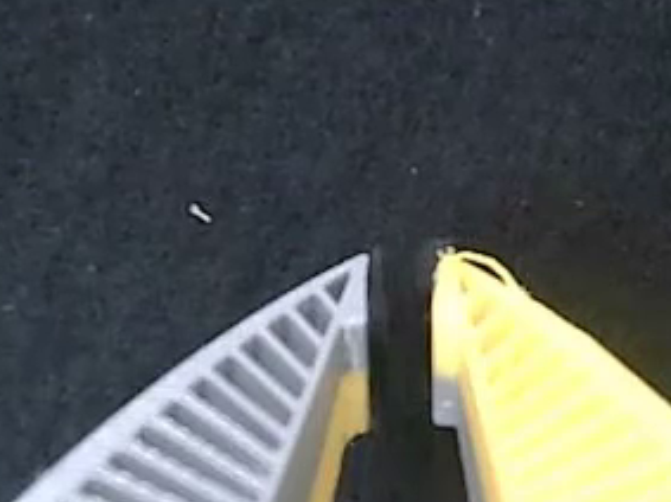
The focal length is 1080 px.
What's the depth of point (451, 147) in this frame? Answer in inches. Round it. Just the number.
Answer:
6
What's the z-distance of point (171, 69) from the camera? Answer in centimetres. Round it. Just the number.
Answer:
15
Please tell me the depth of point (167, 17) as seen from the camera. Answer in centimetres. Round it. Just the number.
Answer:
14
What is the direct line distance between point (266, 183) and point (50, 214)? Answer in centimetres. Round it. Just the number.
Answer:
3
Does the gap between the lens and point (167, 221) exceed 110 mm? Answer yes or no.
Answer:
Yes
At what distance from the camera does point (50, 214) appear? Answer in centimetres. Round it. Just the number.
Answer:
15
